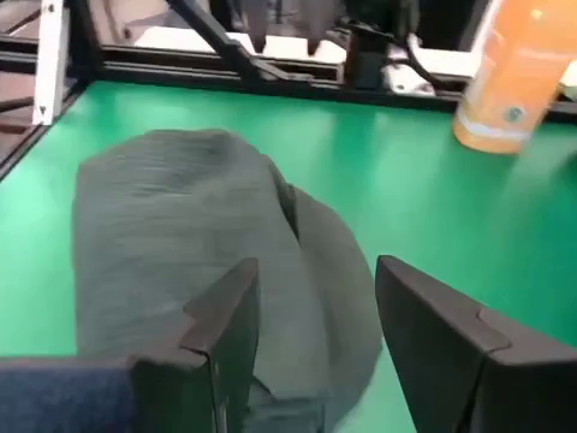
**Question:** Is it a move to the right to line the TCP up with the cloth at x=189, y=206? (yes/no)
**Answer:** no

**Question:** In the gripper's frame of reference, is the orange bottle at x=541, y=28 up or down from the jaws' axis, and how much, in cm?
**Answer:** 8.9 cm up

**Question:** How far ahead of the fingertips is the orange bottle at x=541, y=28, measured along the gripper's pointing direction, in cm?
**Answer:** 28.0 cm

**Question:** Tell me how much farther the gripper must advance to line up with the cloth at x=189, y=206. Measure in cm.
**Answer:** 14.1 cm

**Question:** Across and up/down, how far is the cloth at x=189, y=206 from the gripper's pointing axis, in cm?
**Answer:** 6.7 cm left, 2.8 cm down

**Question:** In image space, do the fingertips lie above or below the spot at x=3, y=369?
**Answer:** above

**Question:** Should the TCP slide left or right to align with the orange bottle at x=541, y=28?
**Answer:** right

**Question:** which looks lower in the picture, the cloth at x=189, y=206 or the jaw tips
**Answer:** the jaw tips

